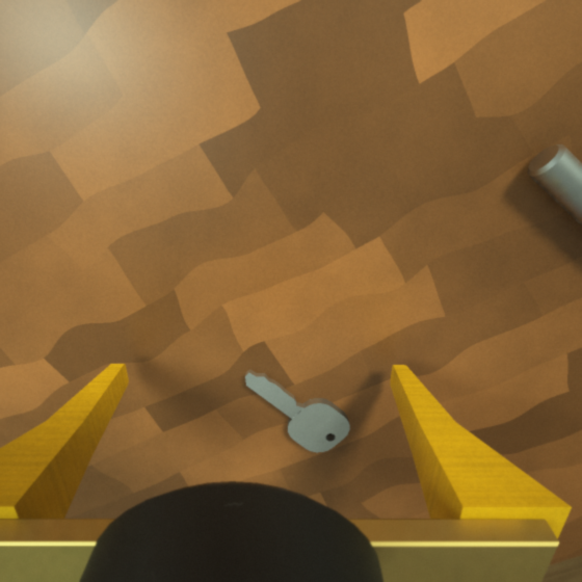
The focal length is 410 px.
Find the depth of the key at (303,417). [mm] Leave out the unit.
163
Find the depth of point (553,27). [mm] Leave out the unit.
115
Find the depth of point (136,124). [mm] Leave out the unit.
124
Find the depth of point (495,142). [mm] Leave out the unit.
126
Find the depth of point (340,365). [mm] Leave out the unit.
157
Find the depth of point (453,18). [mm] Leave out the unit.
114
